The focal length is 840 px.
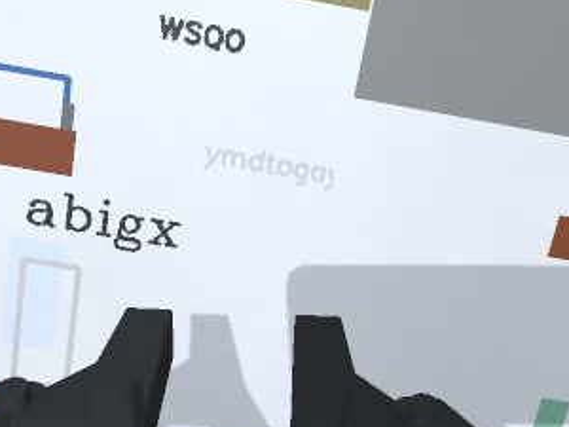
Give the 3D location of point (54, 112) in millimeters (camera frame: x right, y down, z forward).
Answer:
(-49, -22, 182)

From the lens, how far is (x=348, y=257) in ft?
0.635

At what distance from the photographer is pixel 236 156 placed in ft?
0.608

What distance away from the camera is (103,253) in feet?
0.633

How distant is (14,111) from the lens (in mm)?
182

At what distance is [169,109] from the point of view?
18.2 centimetres

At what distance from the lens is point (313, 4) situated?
17.5 centimetres

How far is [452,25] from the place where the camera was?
0.578 ft

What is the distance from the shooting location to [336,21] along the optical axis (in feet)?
0.577

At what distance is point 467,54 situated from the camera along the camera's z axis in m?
0.178
